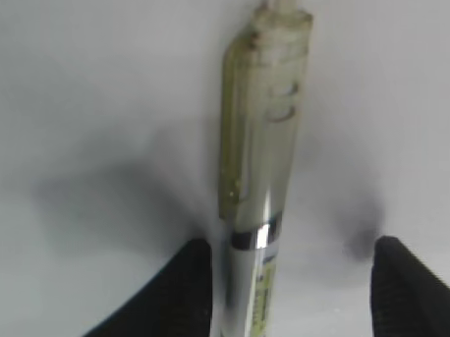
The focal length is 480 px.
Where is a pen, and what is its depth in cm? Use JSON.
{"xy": [265, 58], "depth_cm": 8.8}
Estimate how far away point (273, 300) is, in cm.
13.1
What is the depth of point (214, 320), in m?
0.13
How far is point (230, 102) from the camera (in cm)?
9.4
